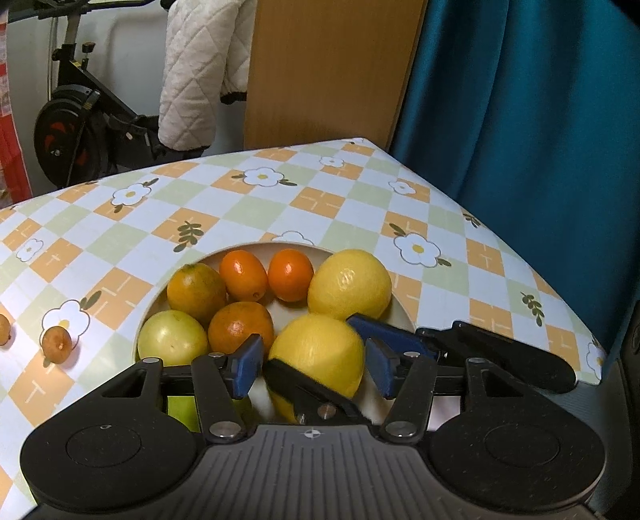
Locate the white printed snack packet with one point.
The camera can't see the white printed snack packet from here.

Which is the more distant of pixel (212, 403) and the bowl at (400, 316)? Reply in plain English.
The bowl at (400, 316), it's more distant.

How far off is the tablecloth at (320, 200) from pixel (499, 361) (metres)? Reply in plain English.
Estimated: 0.283 metres.

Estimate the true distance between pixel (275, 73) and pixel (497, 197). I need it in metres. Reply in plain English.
0.470 metres

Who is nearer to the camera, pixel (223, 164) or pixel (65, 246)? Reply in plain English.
Pretty sure it's pixel (65, 246).

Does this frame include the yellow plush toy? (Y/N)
N

